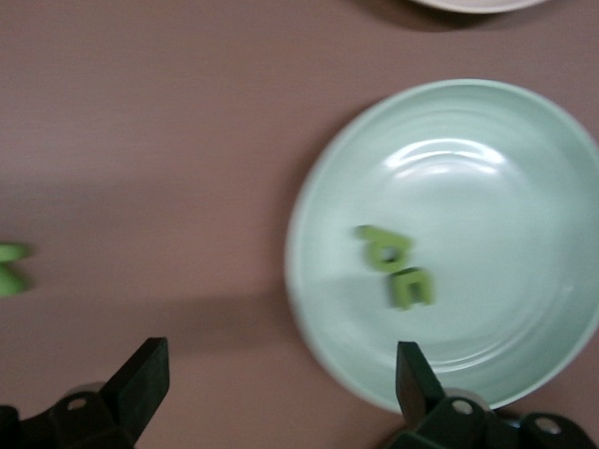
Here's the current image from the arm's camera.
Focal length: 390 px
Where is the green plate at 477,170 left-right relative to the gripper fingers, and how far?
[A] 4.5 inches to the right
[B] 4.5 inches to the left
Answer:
[A]
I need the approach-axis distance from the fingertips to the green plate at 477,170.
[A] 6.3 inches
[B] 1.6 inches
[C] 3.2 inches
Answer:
[C]
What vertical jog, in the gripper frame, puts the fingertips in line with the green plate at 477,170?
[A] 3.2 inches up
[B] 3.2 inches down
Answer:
[A]
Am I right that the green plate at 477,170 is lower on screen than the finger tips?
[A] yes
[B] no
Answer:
[B]
